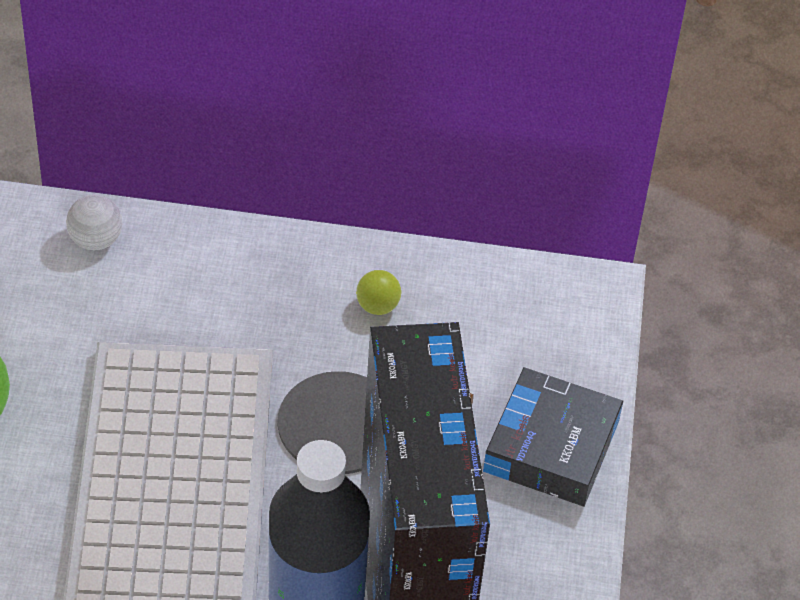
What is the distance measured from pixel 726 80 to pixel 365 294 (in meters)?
1.28

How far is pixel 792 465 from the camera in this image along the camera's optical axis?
8.014 feet

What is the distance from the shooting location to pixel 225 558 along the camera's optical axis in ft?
4.95

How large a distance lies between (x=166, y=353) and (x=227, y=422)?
3.04 inches

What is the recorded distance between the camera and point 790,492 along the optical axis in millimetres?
2420

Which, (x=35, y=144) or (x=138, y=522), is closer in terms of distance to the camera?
(x=138, y=522)

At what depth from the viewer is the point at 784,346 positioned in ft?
8.36

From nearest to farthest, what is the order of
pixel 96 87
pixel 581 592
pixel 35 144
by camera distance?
pixel 581 592, pixel 96 87, pixel 35 144

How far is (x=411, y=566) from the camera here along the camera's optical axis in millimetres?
1320

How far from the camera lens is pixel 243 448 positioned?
1.57m

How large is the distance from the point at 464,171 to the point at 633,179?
0.15 metres

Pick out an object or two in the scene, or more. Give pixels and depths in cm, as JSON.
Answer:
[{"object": "box", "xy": [553, 436], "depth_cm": 157.2}]

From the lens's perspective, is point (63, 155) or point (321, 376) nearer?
point (321, 376)

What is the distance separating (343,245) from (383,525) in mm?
396

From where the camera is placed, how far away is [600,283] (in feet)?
5.57

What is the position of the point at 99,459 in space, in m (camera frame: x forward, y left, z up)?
(1.554, 0.213, -0.113)

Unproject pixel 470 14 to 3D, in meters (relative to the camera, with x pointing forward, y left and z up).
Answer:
(1.844, -0.059, 0.240)

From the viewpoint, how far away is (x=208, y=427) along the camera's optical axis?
5.170ft
